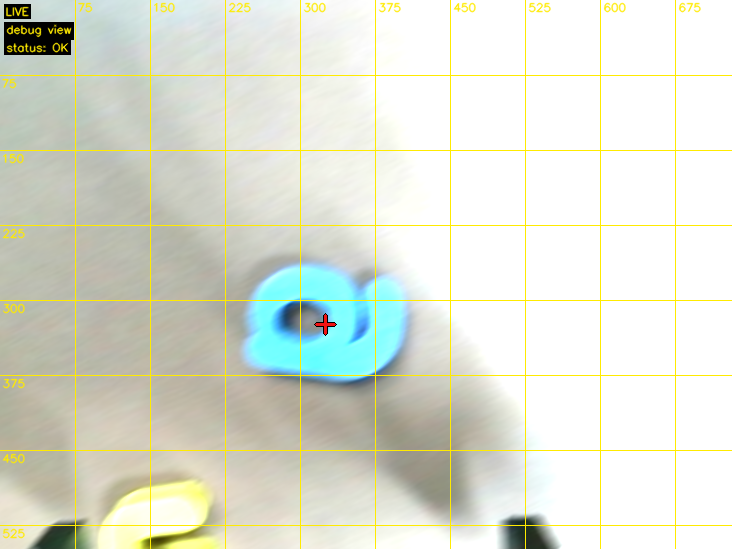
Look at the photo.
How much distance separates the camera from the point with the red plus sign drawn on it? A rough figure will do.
160 mm
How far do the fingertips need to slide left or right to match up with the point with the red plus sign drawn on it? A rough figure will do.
Right: 6 mm
